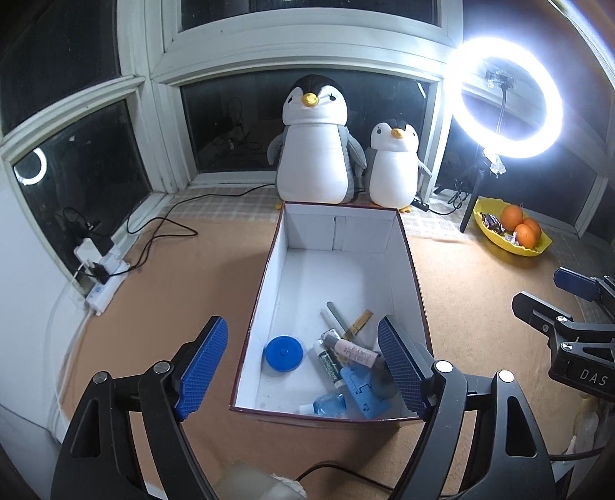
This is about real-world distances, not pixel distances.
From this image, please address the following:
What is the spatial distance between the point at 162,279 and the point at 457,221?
685 millimetres

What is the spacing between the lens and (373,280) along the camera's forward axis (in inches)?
15.17

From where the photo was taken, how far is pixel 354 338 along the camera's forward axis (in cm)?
31.5

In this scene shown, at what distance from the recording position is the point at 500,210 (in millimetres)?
498

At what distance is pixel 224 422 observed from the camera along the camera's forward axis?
9.06 inches

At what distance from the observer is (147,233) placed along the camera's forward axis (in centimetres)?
49.0

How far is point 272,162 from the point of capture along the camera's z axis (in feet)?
1.660

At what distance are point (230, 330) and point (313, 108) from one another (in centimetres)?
41.5

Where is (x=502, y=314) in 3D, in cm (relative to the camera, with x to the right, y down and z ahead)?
(37.1, 11.0, 31.5)

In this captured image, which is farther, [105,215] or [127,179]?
[127,179]

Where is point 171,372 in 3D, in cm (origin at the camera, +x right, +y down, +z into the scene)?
(-4.7, 4.1, 6.7)

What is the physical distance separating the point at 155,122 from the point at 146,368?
22.95 inches

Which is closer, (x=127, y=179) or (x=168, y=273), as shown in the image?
(x=168, y=273)

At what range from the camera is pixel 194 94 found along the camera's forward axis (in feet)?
1.566

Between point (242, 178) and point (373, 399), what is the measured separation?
2.006ft

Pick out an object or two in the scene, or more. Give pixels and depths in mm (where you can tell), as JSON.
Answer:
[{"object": "pink tube", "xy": [356, 353], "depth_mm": 268}, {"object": "open box", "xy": [398, 269], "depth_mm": 335}, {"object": "clear blue bottle", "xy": [329, 404]}, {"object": "blue round lid", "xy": [285, 353], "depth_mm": 289}]

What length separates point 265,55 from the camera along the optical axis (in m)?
0.357

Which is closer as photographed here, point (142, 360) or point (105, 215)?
point (142, 360)
